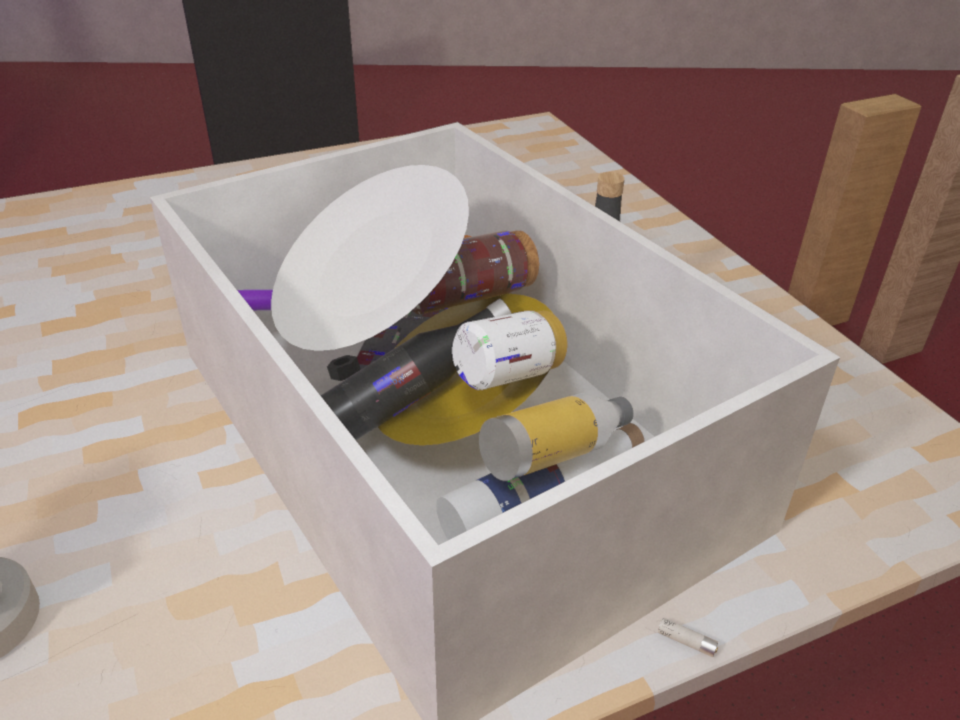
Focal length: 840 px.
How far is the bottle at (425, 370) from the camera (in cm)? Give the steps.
Real size ≈ 5.7 cm
Endpoints: (407, 341), (436, 387)
Size in pixels = √((436 - 407)² + (387 - 341)²) = 54 px
Depth = focal length · real size / size in pixels = 840 · 5.7 / 54 = 88.7 cm
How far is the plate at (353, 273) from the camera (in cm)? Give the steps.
Real size ≈ 24.8 cm
Endpoints: (287, 340), (452, 175)
Size in pixels = √((452 - 287)² + (340 - 175)²) = 233 px
Depth = focal length · real size / size in pixels = 840 · 24.8 / 233 = 89.4 cm
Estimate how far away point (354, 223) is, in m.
0.962
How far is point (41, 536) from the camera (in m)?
0.823
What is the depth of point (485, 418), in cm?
83.1
